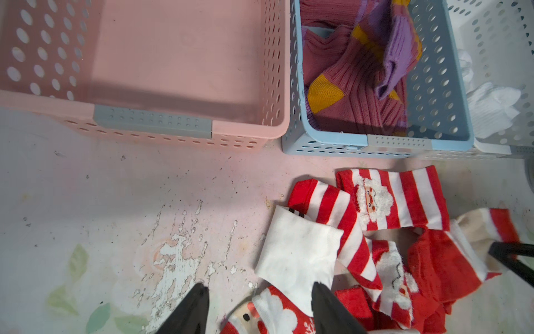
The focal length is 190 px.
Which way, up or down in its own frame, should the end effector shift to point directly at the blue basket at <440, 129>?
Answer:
up
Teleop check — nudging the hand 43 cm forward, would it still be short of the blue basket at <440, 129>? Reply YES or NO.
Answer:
NO
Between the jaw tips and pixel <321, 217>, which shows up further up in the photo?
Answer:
pixel <321, 217>
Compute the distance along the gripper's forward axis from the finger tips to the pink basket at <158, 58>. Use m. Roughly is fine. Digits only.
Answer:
0.20
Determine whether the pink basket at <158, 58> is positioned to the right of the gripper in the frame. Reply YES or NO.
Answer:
NO
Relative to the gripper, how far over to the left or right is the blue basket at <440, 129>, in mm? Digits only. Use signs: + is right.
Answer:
227
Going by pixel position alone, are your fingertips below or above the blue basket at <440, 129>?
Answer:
below
